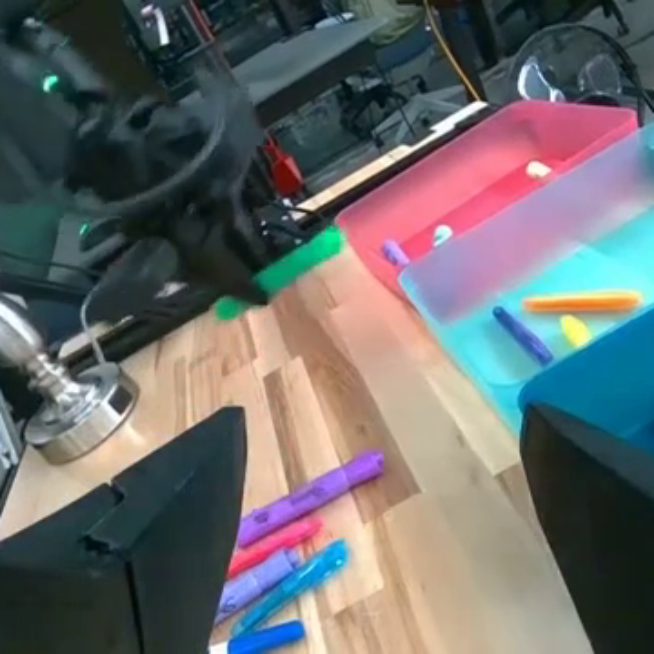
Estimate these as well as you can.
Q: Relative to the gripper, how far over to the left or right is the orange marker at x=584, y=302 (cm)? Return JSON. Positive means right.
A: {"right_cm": 17.2}
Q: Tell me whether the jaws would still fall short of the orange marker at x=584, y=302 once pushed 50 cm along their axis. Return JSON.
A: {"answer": false}
